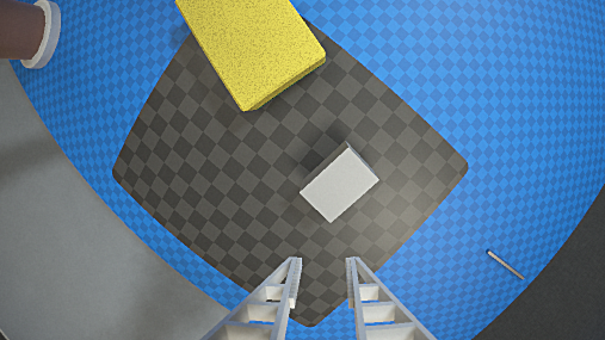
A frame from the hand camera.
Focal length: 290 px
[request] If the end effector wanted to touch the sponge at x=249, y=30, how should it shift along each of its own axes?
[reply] Left by 5.6 cm, up by 12.1 cm and forward by 9.4 cm
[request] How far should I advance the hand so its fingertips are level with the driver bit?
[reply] 13.6 cm
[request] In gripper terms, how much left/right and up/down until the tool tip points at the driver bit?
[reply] Right by 19.8 cm and down by 10.7 cm
